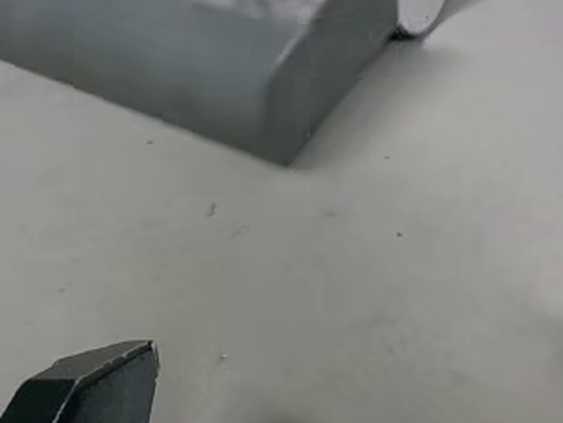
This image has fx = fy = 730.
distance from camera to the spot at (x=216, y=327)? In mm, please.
127 millimetres, roughly.
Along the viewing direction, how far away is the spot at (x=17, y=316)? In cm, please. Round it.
It's about 13 centimetres away.
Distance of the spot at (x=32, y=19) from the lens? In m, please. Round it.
It's roughly 0.18 metres from the lens.
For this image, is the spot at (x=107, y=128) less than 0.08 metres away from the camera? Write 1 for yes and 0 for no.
0
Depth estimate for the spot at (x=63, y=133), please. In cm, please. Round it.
The camera is 17 centimetres from the spot at (x=63, y=133).
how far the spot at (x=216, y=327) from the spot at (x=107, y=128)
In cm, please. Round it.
Straight line: 6 centimetres.
